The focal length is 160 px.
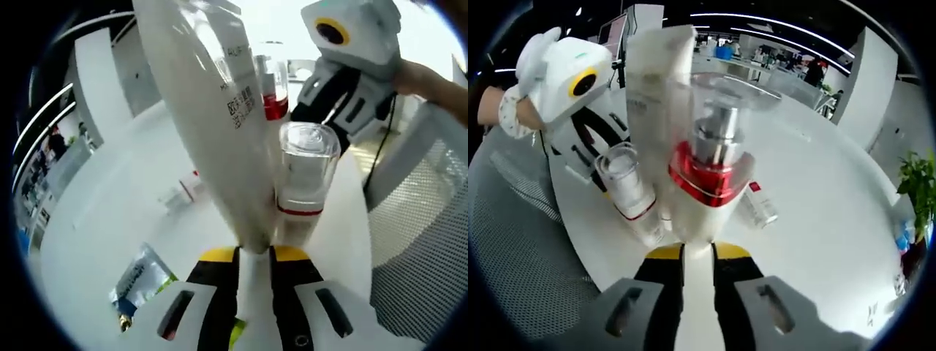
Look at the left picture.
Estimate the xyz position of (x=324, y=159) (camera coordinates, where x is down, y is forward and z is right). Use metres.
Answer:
(-0.009, 0.060, 0.032)

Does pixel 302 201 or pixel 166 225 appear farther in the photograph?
pixel 166 225

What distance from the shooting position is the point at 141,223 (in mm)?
186

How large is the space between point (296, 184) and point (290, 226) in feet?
0.115

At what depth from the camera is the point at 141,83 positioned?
1809 mm

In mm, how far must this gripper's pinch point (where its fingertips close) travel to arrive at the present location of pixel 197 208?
99

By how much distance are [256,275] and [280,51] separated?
2.132 meters

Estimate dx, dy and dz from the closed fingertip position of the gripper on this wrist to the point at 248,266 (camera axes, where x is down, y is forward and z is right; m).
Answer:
(0.035, 0.012, 0.002)

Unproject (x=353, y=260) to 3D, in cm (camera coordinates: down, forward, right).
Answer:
(8.4, 11.8, 10.8)

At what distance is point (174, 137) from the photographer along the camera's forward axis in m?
0.374

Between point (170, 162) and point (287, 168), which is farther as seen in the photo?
point (170, 162)

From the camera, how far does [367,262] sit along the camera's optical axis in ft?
0.366

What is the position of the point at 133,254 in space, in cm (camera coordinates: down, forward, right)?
(10.3, 15.0, -16.0)

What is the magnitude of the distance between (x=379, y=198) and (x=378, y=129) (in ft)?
0.427

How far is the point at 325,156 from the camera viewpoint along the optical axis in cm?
5.9

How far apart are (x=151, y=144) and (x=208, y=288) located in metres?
0.444

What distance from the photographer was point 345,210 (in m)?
0.161

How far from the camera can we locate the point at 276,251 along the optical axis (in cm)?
9.8

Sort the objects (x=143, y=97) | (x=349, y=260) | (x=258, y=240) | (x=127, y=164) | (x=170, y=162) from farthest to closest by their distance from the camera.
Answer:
(x=143, y=97) → (x=127, y=164) → (x=170, y=162) → (x=349, y=260) → (x=258, y=240)

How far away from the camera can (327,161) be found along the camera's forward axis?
0.061 meters

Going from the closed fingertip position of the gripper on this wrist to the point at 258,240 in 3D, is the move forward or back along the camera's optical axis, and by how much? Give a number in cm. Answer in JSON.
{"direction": "back", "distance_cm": 2.9}

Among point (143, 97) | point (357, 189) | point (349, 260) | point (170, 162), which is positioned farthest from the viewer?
point (143, 97)

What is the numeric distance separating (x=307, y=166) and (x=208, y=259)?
0.260ft

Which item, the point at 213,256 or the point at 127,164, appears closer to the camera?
the point at 213,256

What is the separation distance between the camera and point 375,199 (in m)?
0.167

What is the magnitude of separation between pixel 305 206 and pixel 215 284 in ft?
0.207

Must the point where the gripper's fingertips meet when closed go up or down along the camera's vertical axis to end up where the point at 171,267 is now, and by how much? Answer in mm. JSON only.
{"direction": "down", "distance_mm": 49}
